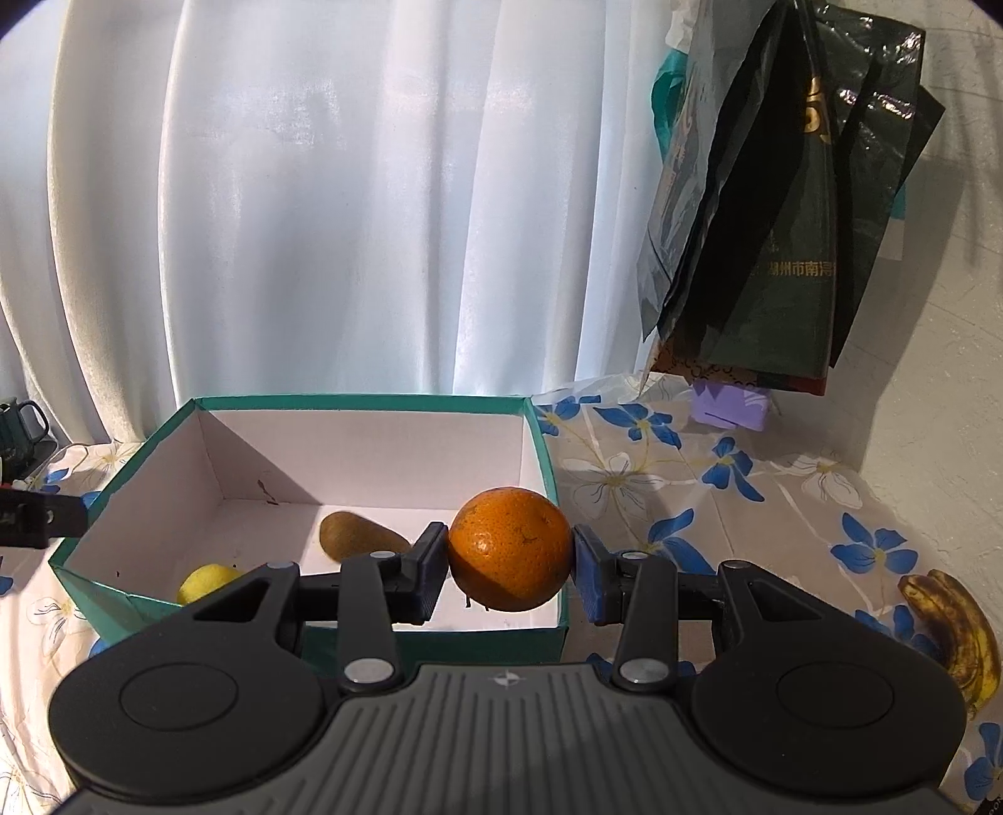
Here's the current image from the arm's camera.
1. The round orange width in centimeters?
About 3.3 centimetres.
